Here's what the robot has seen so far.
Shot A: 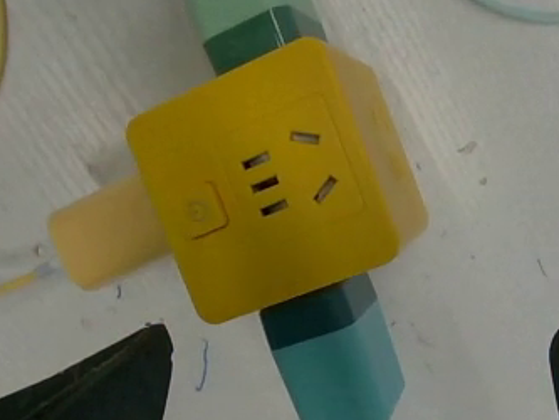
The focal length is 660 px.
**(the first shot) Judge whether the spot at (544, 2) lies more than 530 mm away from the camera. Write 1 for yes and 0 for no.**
0

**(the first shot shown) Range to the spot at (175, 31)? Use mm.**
225 mm.

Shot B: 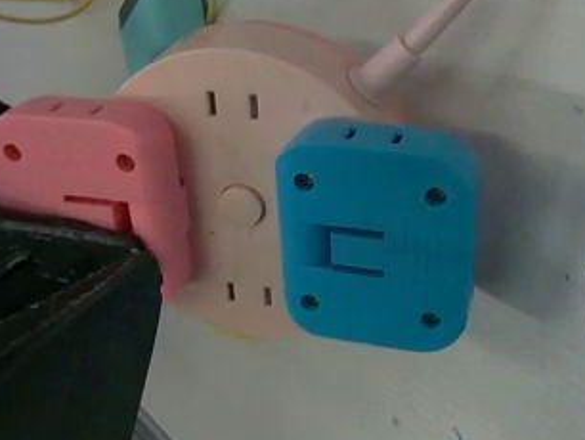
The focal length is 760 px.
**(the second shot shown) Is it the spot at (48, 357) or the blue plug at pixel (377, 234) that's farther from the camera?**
The blue plug at pixel (377, 234).

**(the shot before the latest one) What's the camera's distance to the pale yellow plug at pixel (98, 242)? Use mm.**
201 mm.

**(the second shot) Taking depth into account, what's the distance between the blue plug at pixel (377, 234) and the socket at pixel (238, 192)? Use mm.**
47 mm.

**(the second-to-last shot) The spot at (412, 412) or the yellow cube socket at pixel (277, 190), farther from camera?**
The spot at (412, 412).

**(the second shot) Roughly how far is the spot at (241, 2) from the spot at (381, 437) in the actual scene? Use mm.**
189 mm.

